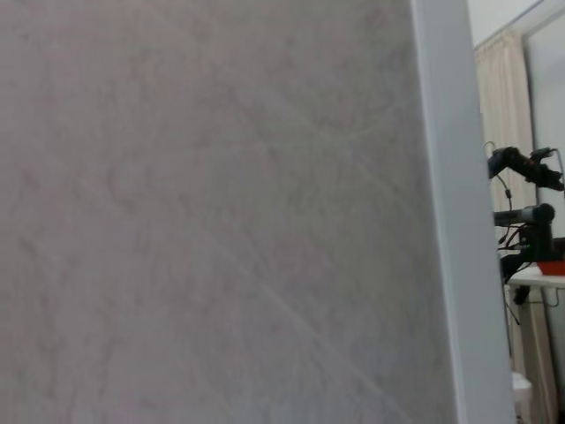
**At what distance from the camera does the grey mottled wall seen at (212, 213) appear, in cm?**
About 50.1 cm

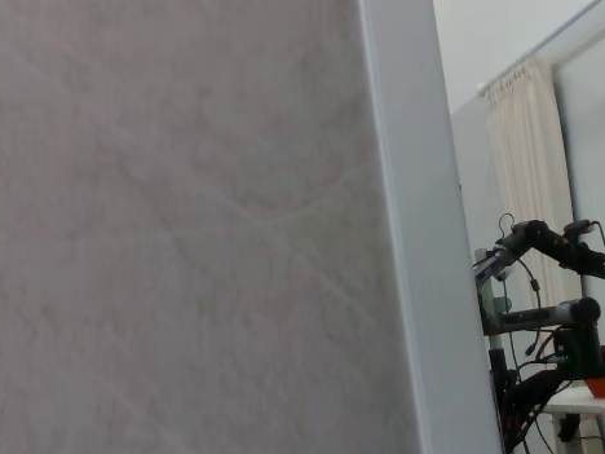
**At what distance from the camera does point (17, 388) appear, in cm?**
About 50.6 cm

